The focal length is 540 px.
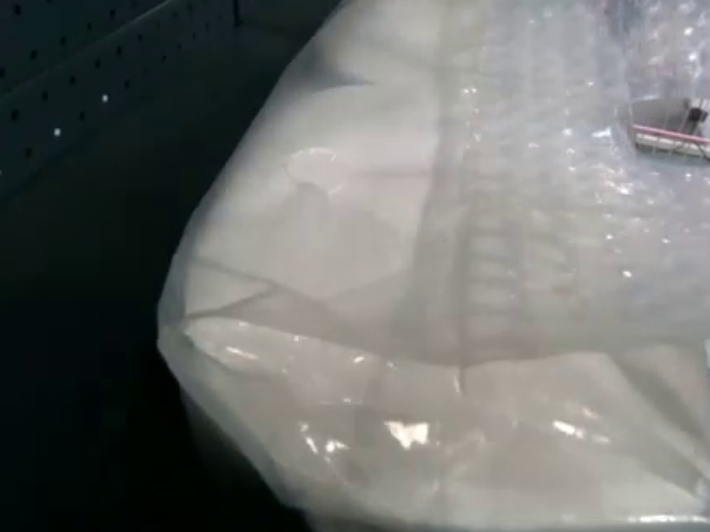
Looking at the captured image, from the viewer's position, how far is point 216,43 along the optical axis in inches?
18.09

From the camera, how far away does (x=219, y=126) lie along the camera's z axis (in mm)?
366

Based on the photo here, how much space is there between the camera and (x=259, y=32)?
49.2 centimetres

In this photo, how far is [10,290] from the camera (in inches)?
9.87

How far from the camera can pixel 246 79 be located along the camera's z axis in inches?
16.65
